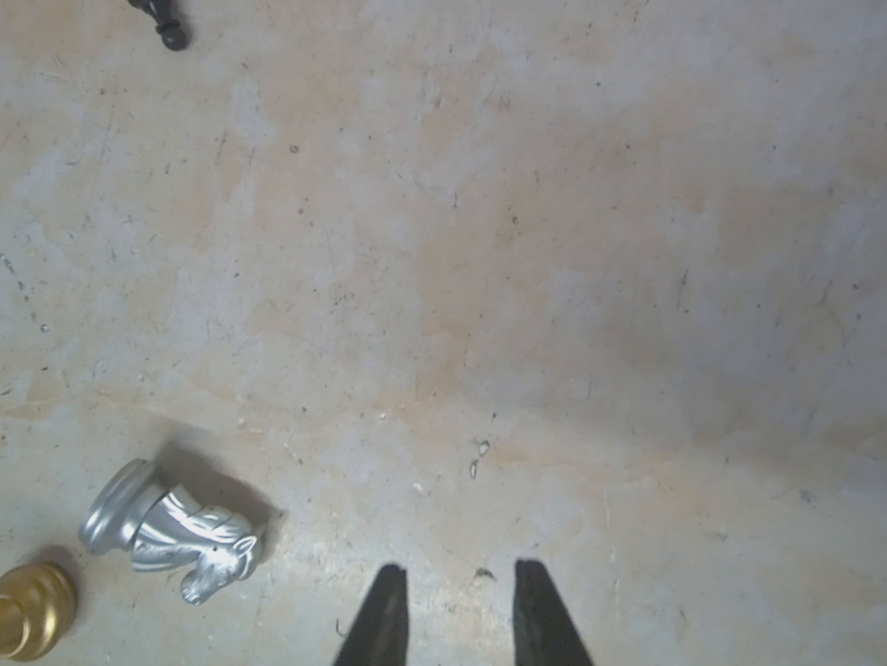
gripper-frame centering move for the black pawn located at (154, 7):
left by 111 mm; up by 74 mm
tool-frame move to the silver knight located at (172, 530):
left by 92 mm; down by 62 mm; forward by 55 mm
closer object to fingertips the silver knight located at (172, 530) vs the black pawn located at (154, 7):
the silver knight
